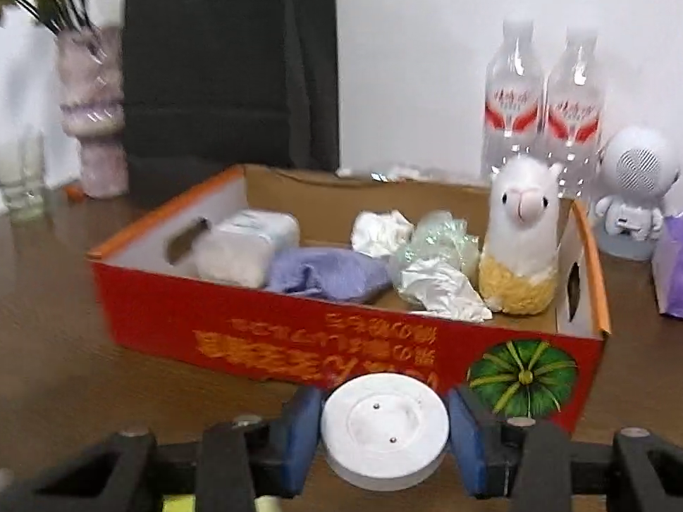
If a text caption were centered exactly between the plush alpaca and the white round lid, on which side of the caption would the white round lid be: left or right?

Left

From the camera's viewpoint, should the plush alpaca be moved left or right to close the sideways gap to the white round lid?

Left

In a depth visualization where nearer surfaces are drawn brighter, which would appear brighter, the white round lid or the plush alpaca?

The white round lid

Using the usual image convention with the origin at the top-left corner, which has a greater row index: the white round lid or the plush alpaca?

The white round lid

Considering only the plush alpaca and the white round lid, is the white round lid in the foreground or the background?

The foreground

